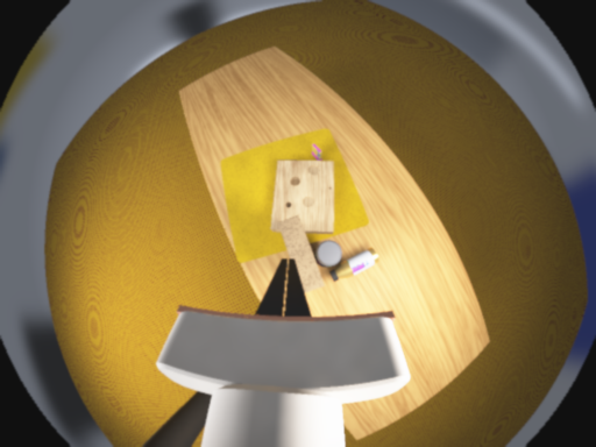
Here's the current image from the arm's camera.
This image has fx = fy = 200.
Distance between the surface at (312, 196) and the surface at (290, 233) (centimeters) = 22.8
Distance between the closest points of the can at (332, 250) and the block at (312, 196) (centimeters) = 3.7
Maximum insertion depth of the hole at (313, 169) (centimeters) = 0.7
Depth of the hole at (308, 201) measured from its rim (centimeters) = 0.6
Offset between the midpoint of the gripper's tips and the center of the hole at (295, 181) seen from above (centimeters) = 23.7
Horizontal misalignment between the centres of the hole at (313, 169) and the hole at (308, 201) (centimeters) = 9.8
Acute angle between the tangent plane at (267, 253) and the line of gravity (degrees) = 89
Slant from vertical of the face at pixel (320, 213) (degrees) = 90
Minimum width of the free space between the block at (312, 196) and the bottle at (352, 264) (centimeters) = 7.9
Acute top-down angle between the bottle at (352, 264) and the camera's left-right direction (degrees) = 25
